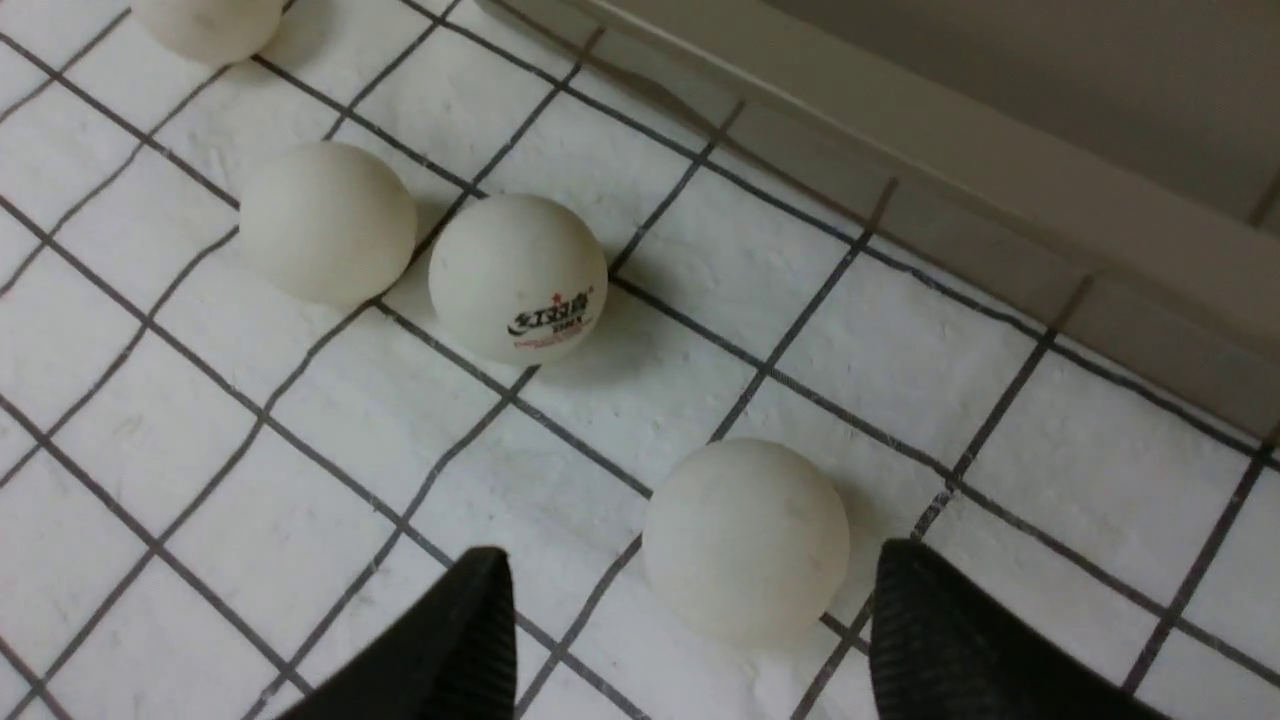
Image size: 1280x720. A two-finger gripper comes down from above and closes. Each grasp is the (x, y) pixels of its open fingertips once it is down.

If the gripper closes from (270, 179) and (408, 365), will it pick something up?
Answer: Yes

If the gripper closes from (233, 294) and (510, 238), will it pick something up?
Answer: No

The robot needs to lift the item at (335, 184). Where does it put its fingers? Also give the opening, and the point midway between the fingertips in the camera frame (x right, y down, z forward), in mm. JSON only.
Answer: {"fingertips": [[241, 299], [459, 186]], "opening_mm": 63, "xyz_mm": [-80, -35, 235]}

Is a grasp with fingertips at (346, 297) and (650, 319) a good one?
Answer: No

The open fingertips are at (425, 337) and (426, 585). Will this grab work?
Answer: No

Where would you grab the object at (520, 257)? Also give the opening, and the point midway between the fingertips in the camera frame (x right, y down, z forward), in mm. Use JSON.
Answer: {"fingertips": [[434, 384], [646, 241]], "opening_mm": 62, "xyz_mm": [-29, -15, 220]}

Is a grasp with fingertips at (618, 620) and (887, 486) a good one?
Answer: Yes

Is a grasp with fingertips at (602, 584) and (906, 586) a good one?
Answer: Yes

